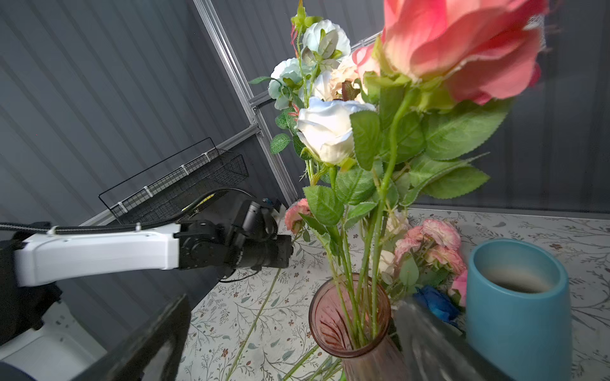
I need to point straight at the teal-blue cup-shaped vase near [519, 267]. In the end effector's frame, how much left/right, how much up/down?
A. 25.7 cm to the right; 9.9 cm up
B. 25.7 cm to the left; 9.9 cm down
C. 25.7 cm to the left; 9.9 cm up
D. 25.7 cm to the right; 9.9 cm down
D.
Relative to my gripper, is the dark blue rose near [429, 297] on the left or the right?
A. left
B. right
B.
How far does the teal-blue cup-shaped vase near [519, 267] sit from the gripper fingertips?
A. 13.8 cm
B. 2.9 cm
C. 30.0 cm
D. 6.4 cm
C.
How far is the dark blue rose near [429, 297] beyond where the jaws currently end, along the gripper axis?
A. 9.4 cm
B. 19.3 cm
B.
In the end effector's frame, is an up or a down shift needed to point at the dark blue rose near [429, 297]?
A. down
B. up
A.
